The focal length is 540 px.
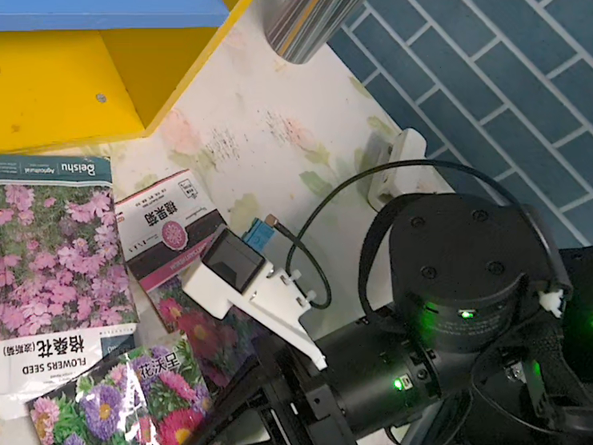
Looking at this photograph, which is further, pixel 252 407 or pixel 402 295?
pixel 252 407

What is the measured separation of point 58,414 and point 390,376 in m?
0.20

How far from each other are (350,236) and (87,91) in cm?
29.3

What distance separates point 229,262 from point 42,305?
0.13 meters

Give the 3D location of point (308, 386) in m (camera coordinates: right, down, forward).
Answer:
(0.001, 0.086, 0.333)

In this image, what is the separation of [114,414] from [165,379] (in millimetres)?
45

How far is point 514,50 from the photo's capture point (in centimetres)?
71.2

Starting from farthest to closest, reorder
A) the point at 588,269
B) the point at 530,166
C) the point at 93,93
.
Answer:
1. the point at 530,166
2. the point at 93,93
3. the point at 588,269

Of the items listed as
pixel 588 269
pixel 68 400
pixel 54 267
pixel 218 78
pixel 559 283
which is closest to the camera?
pixel 559 283

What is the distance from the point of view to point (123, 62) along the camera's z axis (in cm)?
44.9

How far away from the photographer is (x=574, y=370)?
359mm

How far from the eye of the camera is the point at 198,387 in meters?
0.39

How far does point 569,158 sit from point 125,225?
54.3 centimetres

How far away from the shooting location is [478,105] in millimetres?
755

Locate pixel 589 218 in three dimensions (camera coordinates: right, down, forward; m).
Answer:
(0.311, -0.011, 0.763)

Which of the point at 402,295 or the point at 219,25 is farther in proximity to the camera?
the point at 219,25

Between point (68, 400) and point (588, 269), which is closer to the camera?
point (68, 400)

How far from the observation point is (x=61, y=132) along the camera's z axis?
394 millimetres

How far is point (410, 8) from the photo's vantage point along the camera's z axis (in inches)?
28.91

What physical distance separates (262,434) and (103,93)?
0.28 metres

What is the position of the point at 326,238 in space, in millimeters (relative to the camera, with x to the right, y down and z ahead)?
(21, 14, 558)

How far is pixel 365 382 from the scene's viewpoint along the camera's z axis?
1.139 feet

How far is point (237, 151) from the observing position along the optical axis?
531mm
